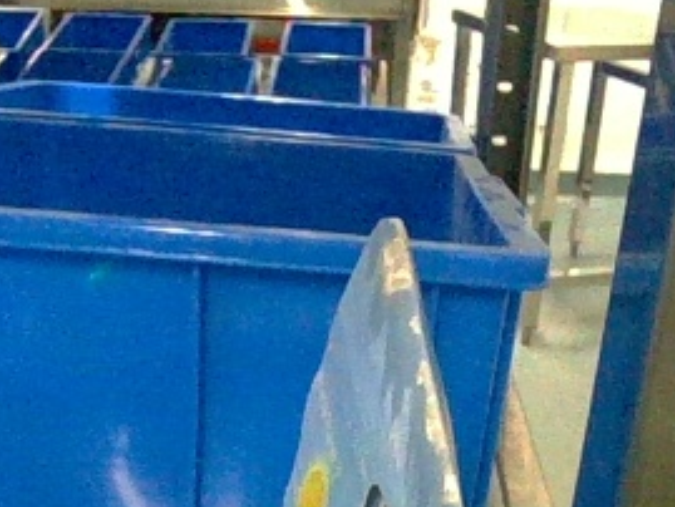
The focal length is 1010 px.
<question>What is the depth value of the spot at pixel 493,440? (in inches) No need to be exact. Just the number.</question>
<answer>16</answer>
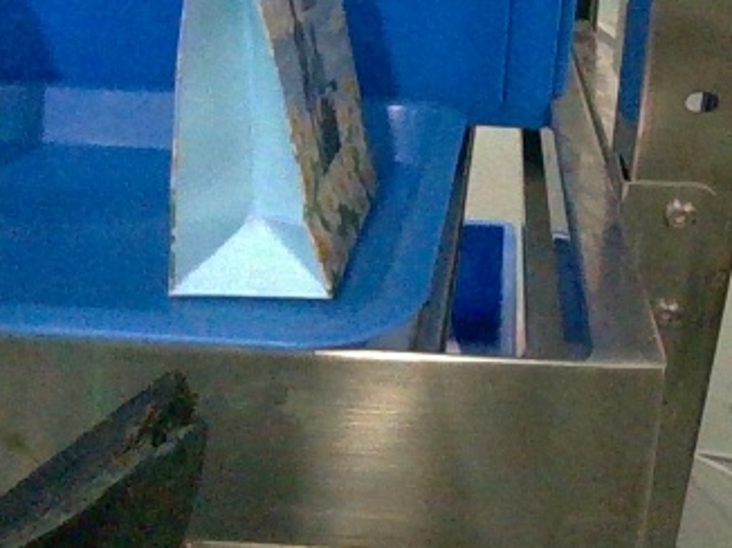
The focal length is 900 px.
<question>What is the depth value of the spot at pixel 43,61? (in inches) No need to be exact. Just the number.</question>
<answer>19</answer>
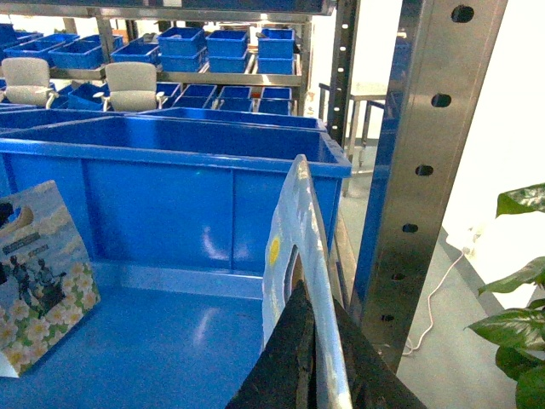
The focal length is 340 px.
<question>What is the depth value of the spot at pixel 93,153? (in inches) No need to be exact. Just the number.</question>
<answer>16</answer>
